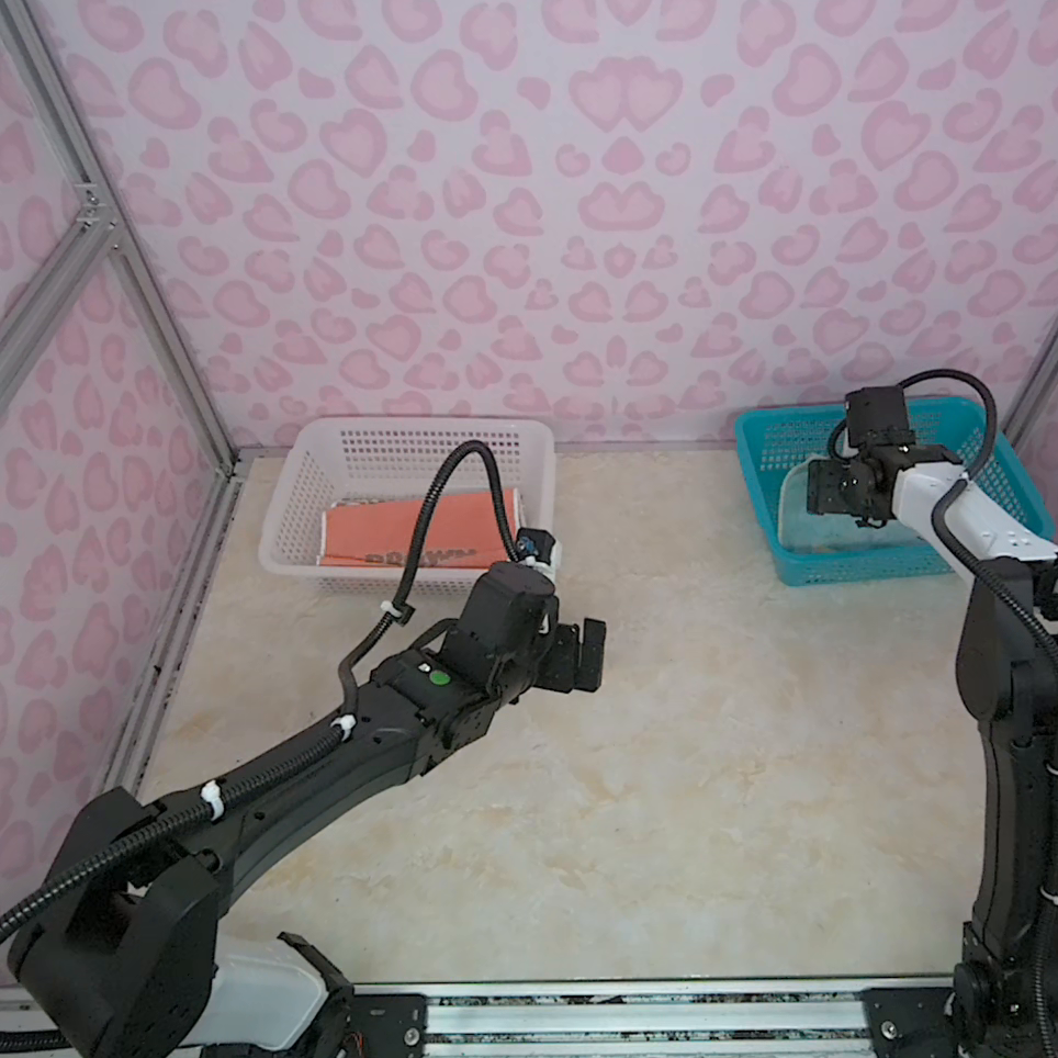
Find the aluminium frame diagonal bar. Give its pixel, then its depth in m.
(88, 233), 0.904 m
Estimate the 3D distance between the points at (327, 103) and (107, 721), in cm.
76.0
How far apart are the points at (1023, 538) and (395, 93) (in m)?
0.76
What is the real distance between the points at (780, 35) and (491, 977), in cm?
98.4
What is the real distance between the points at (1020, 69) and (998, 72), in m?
0.02
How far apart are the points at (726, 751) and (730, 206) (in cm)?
63.9
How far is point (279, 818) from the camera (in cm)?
47.6
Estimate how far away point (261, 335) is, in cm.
110.9
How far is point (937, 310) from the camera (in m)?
1.10
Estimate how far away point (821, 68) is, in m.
0.87
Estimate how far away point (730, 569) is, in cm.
109.6
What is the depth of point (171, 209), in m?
0.97
